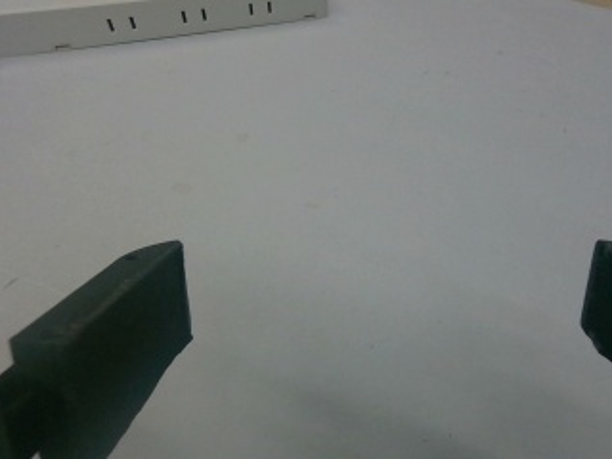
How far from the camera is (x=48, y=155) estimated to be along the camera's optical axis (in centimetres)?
20.9

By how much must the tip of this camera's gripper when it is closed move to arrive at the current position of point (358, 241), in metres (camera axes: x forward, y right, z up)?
(0.057, 0.002, 0.001)

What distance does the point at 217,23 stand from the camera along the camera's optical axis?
0.286 metres

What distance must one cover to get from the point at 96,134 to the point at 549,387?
0.228 m

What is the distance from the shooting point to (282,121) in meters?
0.224

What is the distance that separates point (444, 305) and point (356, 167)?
3.19 inches

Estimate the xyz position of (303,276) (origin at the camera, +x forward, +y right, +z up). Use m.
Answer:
(0.158, -0.001, -0.018)

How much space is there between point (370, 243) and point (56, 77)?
21.7cm

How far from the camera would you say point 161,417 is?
0.126 metres

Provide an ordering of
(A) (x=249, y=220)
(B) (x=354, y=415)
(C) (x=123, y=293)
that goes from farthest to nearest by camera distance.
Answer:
(A) (x=249, y=220) → (B) (x=354, y=415) → (C) (x=123, y=293)

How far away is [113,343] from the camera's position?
0.070 m

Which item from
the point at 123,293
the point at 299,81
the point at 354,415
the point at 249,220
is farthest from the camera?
the point at 299,81

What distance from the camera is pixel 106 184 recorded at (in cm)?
19.5

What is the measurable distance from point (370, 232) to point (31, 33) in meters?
0.242

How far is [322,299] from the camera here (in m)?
0.151

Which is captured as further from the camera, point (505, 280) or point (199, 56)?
point (199, 56)

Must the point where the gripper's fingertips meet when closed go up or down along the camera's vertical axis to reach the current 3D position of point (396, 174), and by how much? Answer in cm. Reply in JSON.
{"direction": "up", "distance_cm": 3.2}

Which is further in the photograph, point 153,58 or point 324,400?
point 153,58

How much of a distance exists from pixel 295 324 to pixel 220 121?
0.419ft

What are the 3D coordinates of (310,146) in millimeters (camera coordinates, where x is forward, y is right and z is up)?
(209, 3, 42)

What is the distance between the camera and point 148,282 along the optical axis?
3.13 inches

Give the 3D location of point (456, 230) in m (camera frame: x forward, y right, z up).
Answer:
(0.170, 0.064, 0.000)

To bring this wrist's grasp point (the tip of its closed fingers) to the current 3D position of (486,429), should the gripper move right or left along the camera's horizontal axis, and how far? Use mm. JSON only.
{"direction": "right", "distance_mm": 34}

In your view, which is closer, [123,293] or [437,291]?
[123,293]

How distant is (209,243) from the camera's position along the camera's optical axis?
6.68 inches

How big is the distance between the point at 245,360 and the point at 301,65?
0.193m

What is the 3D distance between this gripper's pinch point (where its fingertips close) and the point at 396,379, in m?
0.047
